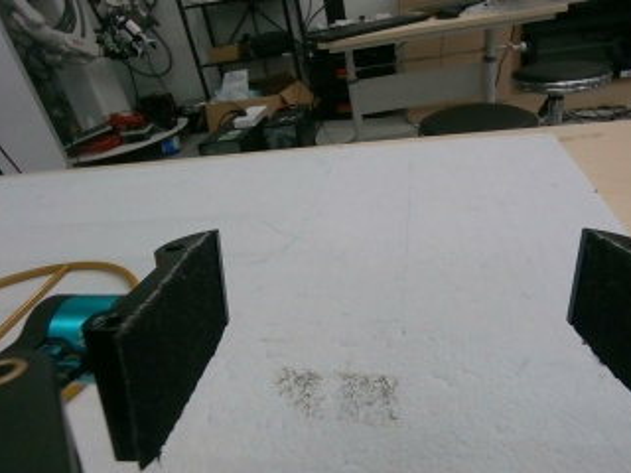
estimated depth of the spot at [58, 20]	2562 mm
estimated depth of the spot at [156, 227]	340 mm
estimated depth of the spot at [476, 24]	1321 mm
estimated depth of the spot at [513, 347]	171 mm
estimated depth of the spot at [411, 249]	247 mm
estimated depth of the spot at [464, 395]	156 mm
